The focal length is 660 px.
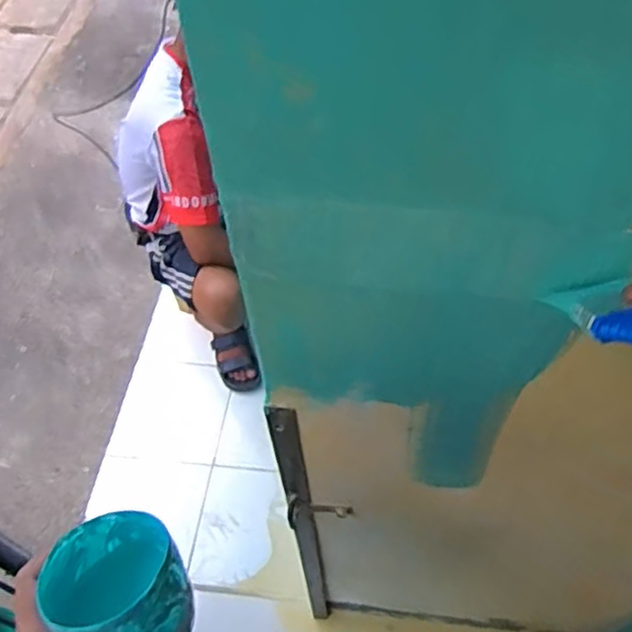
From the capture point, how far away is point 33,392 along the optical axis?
2.041 metres

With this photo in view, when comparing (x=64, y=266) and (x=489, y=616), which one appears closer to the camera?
(x=489, y=616)

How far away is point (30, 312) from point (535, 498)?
183.2 cm

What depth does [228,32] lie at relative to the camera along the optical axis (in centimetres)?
33.0

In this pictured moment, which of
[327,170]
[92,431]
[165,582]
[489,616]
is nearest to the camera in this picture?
[327,170]

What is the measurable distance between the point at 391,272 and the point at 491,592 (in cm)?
112.8

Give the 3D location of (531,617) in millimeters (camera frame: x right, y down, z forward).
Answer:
(445, 622, 1335)

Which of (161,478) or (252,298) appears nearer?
(252,298)

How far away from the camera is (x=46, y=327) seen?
85.58 inches

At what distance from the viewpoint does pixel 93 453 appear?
193.1 centimetres

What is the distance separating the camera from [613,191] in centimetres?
37.6

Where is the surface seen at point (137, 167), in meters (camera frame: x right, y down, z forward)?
(-0.398, -0.332, 1.490)

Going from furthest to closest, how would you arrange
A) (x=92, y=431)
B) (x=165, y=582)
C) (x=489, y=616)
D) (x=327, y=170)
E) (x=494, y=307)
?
(x=92, y=431), (x=489, y=616), (x=494, y=307), (x=165, y=582), (x=327, y=170)

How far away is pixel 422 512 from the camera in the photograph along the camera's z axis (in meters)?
0.872

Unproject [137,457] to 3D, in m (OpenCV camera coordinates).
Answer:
(-0.451, 0.359, 1.693)

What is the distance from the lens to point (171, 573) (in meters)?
0.445

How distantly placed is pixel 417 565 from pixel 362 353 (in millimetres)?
775

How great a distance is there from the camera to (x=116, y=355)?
2146 mm

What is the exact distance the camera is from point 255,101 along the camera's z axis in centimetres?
36.2

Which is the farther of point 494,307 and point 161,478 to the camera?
point 161,478

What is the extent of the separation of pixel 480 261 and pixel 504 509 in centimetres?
51.1

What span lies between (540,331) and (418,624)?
3.595ft

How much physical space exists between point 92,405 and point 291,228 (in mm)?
1745
